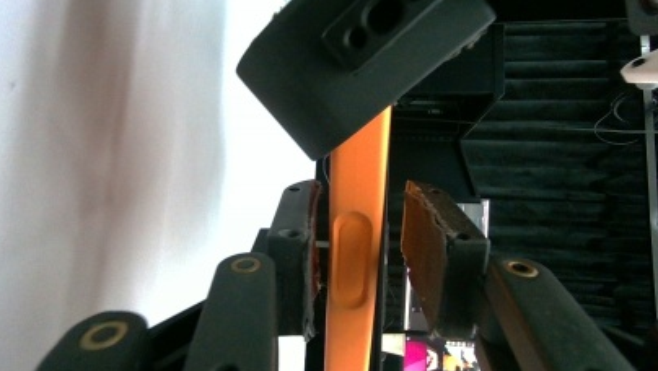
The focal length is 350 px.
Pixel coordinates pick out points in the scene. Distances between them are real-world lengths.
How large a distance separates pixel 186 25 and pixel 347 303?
14.3 cm

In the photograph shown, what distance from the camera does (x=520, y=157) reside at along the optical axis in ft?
6.013

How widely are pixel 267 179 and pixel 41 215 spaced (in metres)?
0.181

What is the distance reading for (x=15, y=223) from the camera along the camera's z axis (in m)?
0.089

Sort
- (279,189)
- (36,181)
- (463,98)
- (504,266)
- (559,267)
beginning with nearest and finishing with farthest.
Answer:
1. (504,266)
2. (36,181)
3. (279,189)
4. (463,98)
5. (559,267)

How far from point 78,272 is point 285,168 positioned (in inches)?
8.63

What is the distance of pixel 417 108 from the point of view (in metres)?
1.761

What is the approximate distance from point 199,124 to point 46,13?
8.2cm

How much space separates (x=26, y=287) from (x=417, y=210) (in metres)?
0.107

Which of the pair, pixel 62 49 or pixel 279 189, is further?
pixel 279 189

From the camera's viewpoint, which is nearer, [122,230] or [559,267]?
[122,230]

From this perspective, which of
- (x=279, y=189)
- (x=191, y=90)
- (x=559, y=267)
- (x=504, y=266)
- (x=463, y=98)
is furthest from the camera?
(x=559, y=267)

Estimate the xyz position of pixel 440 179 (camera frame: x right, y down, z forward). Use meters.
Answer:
(0.501, -0.026, 1.591)

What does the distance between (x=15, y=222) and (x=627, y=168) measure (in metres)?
2.287

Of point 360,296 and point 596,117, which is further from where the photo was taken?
point 596,117

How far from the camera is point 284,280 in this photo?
7.5 centimetres

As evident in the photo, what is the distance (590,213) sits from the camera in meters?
1.762

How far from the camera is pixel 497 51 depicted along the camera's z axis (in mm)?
1300

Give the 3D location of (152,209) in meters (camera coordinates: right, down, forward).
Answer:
(-0.072, 0.010, 0.142)

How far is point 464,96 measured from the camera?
4.486 feet

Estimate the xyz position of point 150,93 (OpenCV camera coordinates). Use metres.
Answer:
(-0.070, -0.036, 0.138)

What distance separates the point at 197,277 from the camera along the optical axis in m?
0.179

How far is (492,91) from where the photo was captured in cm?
127.6
